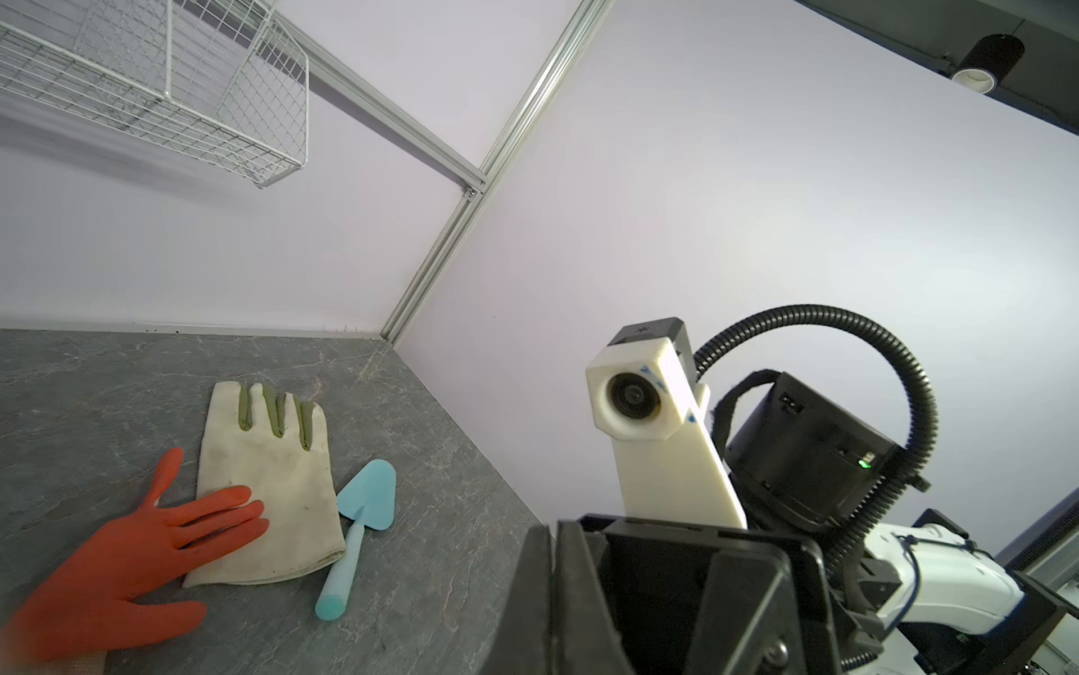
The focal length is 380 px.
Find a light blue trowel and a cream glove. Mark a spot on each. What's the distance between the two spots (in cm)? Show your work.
Light blue trowel: pixel (365, 498), depth ≈ 47.5 cm
Cream glove: pixel (271, 458), depth ≈ 43.6 cm
Offset across the image ≈ 10.7 cm
Depth offset = 47.5 - 43.6 = 3.9 cm
Distance = √(offset across the image² + depth offset²) = √(10.7² + 3.9²) = 11.4 cm
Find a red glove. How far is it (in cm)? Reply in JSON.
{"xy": [114, 558], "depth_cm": 28.0}
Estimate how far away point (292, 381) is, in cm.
57.1
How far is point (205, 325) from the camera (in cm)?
55.3
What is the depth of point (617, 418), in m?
0.150
